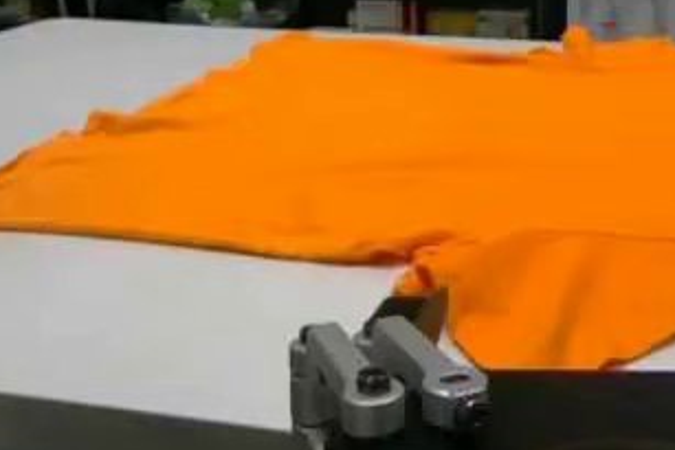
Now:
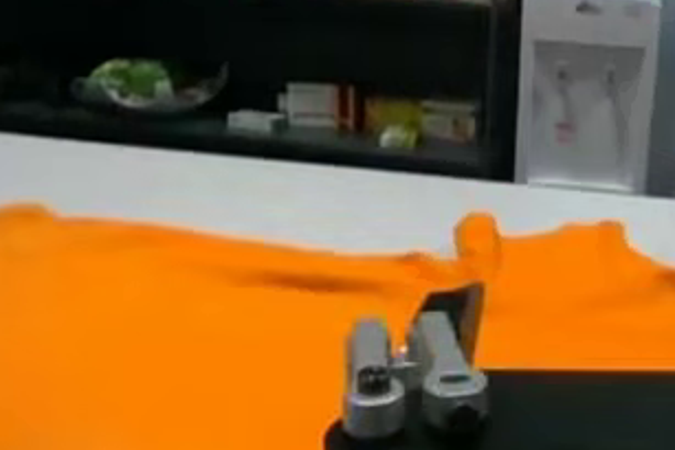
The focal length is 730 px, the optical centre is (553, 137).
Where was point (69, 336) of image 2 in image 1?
[309, 123]
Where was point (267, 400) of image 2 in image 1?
[445, 147]
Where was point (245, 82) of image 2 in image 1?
[317, 1]
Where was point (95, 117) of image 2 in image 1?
hidden
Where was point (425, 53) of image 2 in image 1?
out of view
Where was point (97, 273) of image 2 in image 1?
[307, 95]
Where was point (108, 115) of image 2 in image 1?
hidden
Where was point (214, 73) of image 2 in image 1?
out of view
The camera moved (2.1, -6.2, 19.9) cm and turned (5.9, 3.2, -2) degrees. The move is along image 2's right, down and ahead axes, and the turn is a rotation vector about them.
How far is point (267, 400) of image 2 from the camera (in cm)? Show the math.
Same point in image 1: (445, 147)
Lens distortion: small
Corrected for the turn = (445, 147) rotated by (-5.9, -3.2, 2) degrees = (400, 218)
Parallax in y = 218 - 400 = -182 px
Pixels from centre = 218 - 137 = 81 px
Depth = (focal length * move down - pixels from centre * move ahead) / parallax = (730 * (-6.2) - 81 * 19.9) / (-182) = (-4526 - 1611.9) / (-182) = -6137.9 / (-182) = 33.7 cm
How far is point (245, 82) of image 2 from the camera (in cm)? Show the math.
Same point in image 1: (317, 1)
Lens distortion: small
Corrected for the turn = (317, 1) rotated by (-5.9, -3.2, 2) degrees = (279, 67)
Parallax in x = 279 - 245 = 34 px
Pixels from centre = 279 - 553 = -274 px
Depth = (focal length * move right - pixels from centre * move ahead) / parallax = (730 * 2.1 - (-274) * 19.9) / 34 = (1533 - (-5452.6)) / 34 = 6985.6 / 34 = 205.5 cm
